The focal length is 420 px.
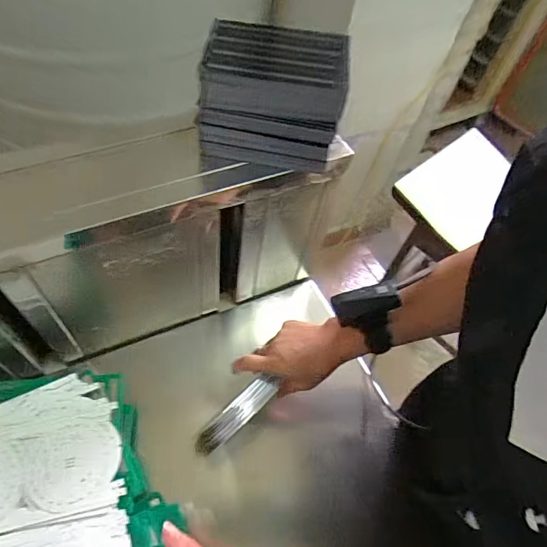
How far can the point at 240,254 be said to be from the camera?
1.982 feet

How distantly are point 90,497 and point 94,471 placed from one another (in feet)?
0.083

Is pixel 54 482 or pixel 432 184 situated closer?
pixel 54 482

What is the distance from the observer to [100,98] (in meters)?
1.004

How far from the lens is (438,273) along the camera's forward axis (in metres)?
0.474

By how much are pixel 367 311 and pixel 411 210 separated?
2.654 ft

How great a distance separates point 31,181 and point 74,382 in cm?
24.9

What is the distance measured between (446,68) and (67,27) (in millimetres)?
931

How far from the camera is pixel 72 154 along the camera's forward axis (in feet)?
1.539

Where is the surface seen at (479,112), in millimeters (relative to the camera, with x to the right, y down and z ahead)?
(882, -698, 1930)

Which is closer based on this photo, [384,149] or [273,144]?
[273,144]

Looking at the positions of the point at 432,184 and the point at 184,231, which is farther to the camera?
the point at 432,184

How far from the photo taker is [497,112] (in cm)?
194.3

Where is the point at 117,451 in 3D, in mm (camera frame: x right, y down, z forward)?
(-180, 204, 453)

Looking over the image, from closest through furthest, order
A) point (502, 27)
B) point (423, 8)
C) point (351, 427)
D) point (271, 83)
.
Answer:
1. point (271, 83)
2. point (351, 427)
3. point (423, 8)
4. point (502, 27)

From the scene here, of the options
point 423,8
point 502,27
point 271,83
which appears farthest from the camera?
point 502,27

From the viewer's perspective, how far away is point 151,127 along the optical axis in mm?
1127

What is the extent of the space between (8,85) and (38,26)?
6.61 inches

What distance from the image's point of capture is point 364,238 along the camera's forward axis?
168.1 centimetres

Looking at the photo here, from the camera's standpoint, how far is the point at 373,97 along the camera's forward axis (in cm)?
108.6

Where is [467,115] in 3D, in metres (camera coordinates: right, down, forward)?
(0.842, -0.691, 1.944)

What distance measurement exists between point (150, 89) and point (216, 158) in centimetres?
65.8

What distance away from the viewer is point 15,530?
1.302ft
